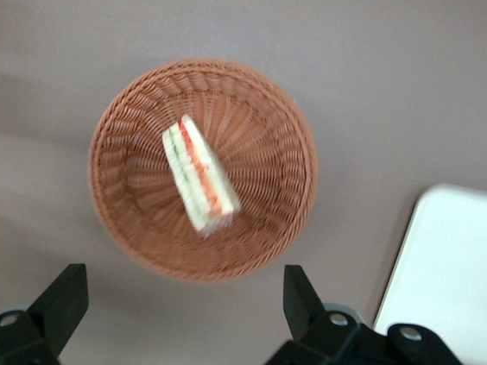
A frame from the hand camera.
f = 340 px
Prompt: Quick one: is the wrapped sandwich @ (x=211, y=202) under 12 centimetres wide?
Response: Yes.

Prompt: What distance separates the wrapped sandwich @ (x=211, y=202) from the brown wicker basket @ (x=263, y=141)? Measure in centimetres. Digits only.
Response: 13.8

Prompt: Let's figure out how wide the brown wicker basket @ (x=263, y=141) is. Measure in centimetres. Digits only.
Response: 29.0

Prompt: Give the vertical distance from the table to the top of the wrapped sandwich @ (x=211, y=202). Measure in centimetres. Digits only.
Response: 13.1

